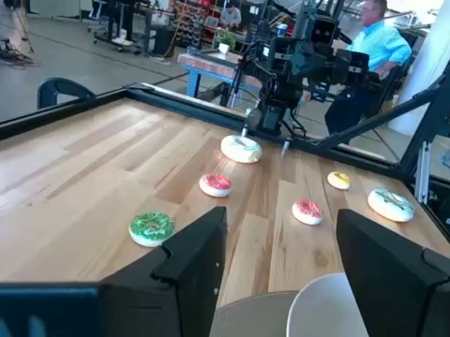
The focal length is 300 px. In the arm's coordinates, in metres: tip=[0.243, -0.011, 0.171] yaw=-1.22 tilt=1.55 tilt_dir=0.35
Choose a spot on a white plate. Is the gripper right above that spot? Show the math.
White plate: at (324, 315)
Spot straight below the gripper: below the image
Offset right in the image ≈ 0.083 m
Offset up in the image ≈ 0.103 m
Image right, in the arm's axes = (cos(yaw), sin(yaw)) = (cos(-1.22), sin(-1.22)) = (0.344, -0.939)
Image up, in the arm's axes = (-sin(yaw), cos(yaw)) = (0.939, 0.344)
Move = offset right × image right + offset up × image up = 0.083 × (0.344, -0.939) + 0.103 × (0.939, 0.344) = (0.125, -0.043) m
Goal = tip + move = (0.243, -0.011) + (0.125, -0.043) = (0.368, -0.054) m
Length of the move = √(0.125² + (-0.043)²) = 0.132 m
Lined up (within 0.02 m)? 0.132 ≥ 0.02, so no
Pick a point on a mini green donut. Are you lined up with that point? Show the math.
Mini green donut: at (153, 225)
Spot straight below the gripper: below the image
Offset right in the image ≈ -0.093 m
Offset up in the image ≈ 0.195 m
Image right, in the arm's axes = (cos(yaw), sin(yaw)) = (cos(-1.22), sin(-1.22)) = (0.344, -0.939)
Image up, in the arm's axes = (-sin(yaw), cos(yaw)) = (0.939, 0.344)
Move = offset right × image right + offset up × image up = -0.093 × (0.344, -0.939) + 0.195 × (0.939, 0.344) = (0.151, 0.154) m
Goal = tip + move = (0.243, -0.011) + (0.151, 0.154) = (0.394, 0.143) m
Length of the move = √(0.151² + 0.154²) = 0.216 m
Lined up (within 0.02 m)? 0.216 ≥ 0.02, so no
